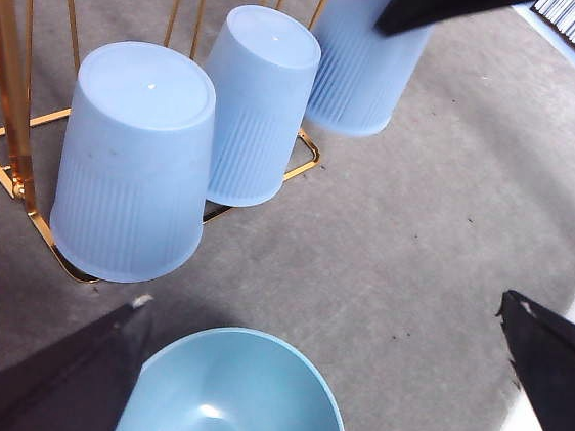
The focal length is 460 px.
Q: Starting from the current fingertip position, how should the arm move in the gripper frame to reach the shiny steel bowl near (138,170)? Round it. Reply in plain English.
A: I don't see a shiny steel bowl.
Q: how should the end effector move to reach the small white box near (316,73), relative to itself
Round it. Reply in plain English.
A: This photo doesn't show any small white box.
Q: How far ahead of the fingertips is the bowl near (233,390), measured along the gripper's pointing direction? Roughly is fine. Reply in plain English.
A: 114 millimeters from the fingertips.
